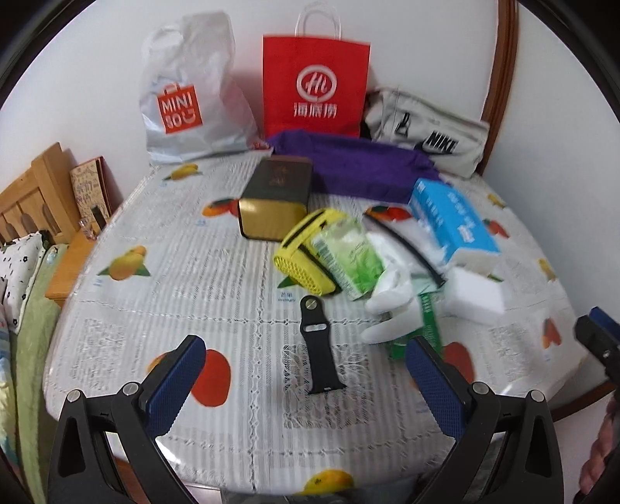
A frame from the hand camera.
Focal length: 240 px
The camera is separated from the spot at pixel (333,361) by two hundred one millimetres.
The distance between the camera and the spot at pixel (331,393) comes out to one hundred eighty-two millimetres.
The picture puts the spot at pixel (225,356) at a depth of one hundred ninety-six millimetres.
